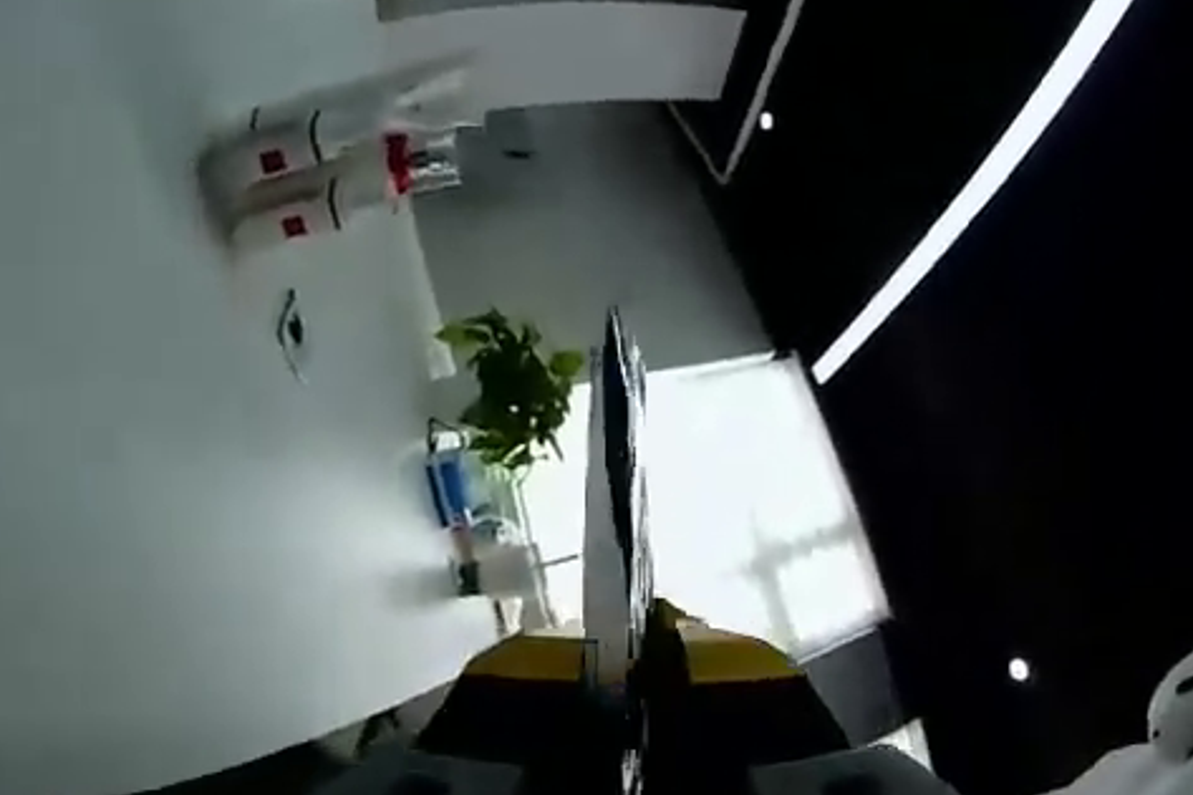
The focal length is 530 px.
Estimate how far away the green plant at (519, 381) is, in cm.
127.0
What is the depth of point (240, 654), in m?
0.191
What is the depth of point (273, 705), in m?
0.201
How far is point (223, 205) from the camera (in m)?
0.252
